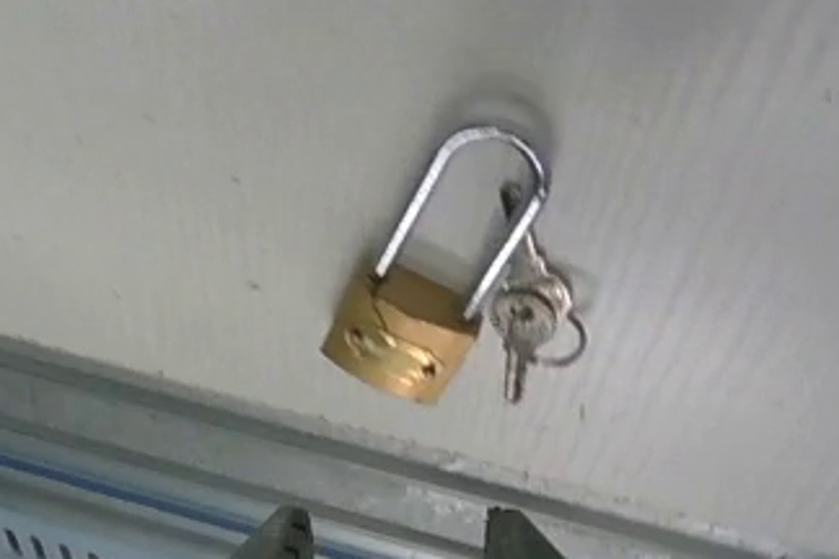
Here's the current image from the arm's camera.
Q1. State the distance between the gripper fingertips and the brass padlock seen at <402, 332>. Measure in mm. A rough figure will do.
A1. ~80mm

